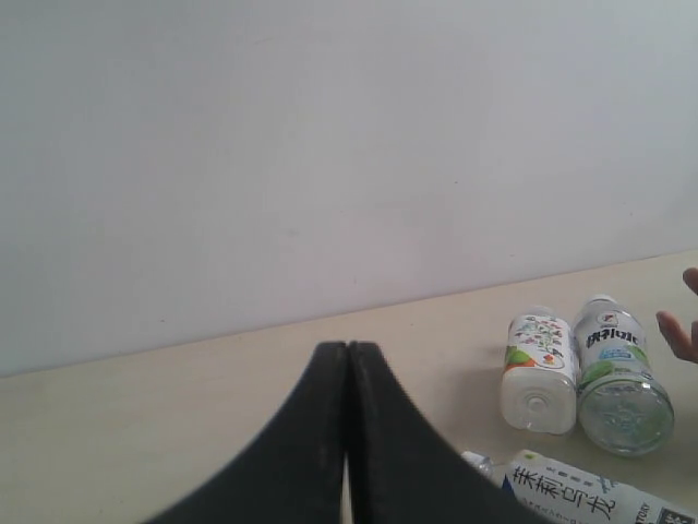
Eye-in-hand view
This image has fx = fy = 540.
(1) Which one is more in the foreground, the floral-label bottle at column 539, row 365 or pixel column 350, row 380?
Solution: pixel column 350, row 380
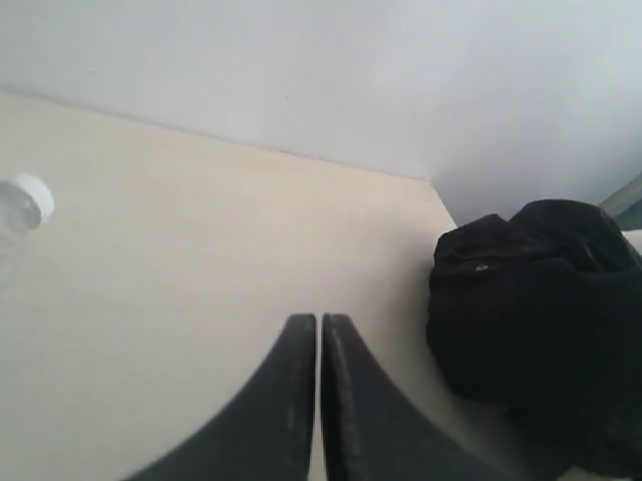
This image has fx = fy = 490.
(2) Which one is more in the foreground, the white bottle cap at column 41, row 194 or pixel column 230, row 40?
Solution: the white bottle cap at column 41, row 194
